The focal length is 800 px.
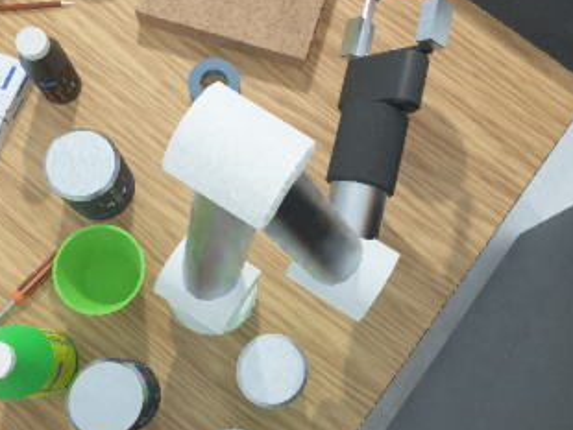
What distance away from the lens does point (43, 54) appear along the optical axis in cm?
79.3

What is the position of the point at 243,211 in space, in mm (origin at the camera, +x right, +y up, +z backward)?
(-28, 3, -515)

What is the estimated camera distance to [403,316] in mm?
876

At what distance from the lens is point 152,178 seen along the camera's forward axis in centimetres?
89.6

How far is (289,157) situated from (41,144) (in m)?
0.49

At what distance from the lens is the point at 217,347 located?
33.99 inches

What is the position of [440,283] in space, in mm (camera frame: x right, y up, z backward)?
(170, -75, -884)

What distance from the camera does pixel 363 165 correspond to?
70.3 cm

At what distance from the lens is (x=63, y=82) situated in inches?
33.68

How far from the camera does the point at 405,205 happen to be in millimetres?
900

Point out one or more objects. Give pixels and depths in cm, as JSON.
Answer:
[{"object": "screwdriver", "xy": [17, 298], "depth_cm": 85.2}]

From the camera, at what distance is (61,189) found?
0.78m
